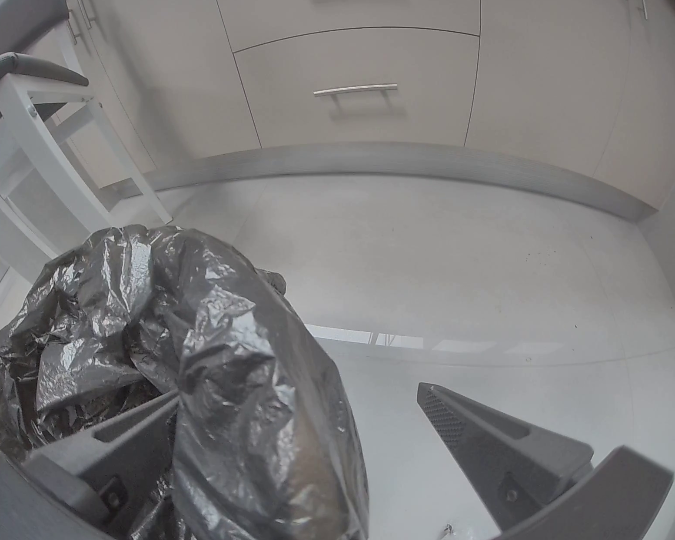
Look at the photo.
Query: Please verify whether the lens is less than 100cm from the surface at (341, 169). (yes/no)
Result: yes
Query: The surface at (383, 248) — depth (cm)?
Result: approximately 40.6cm
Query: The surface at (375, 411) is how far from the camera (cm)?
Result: approximately 24.9cm
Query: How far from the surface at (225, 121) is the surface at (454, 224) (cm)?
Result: approximately 55.3cm
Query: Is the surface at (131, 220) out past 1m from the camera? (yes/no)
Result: no
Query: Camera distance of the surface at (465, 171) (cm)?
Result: approximately 51.4cm
